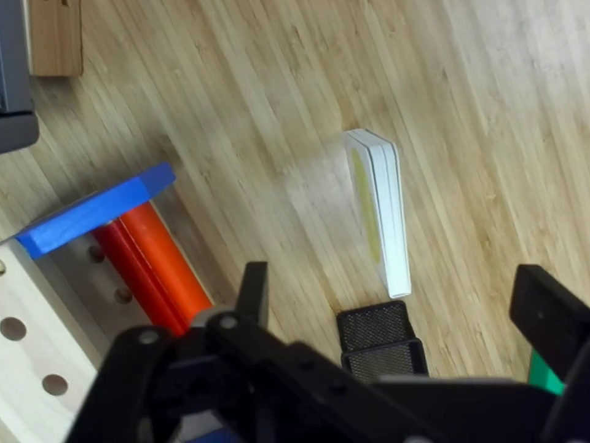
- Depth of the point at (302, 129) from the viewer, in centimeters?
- Roughly 33.7 centimeters from the viewpoint.
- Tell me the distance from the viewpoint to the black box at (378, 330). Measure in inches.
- Somewhere near 14.8 inches.
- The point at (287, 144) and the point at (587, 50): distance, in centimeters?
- About 22.5 centimeters.
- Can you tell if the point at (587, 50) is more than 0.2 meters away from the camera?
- Yes.
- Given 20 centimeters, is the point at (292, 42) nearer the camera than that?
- No.
